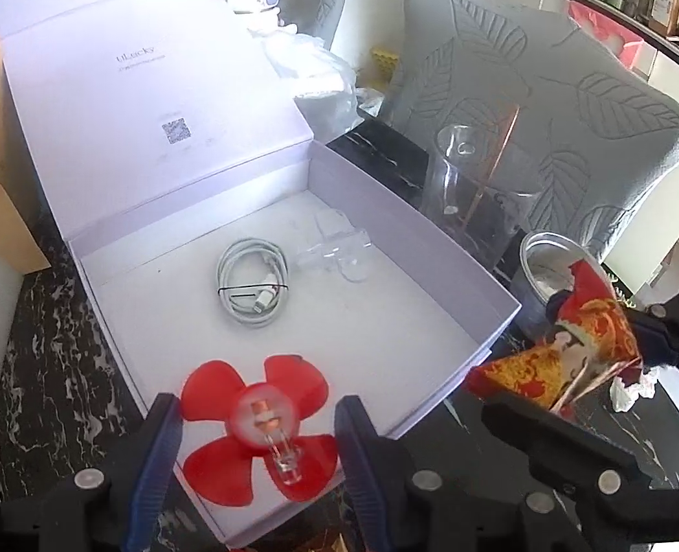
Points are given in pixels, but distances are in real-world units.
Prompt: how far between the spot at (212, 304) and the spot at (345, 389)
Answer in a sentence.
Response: The segment joining the spot at (212, 304) and the spot at (345, 389) has a length of 113 millimeters.

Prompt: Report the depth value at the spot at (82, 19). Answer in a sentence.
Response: Relative to the camera, the spot at (82, 19) sits at a depth of 250 millimeters.

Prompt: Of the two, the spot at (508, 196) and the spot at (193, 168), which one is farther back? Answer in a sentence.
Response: Of the two, the spot at (508, 196) and the spot at (193, 168), the farther is the spot at (193, 168).

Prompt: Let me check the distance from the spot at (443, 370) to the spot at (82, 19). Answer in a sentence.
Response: Going straight from the spot at (443, 370) to the spot at (82, 19) covers 425 millimeters.

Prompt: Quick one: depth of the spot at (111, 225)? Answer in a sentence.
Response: The z-distance from the camera to the spot at (111, 225) is 248 millimeters.

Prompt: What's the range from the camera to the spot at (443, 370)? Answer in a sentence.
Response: From the lens, the spot at (443, 370) is about 269 millimeters away.

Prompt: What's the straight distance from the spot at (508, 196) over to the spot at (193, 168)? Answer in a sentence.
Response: In the real scene, the spot at (508, 196) and the spot at (193, 168) are separated by 224 millimeters, point to point.

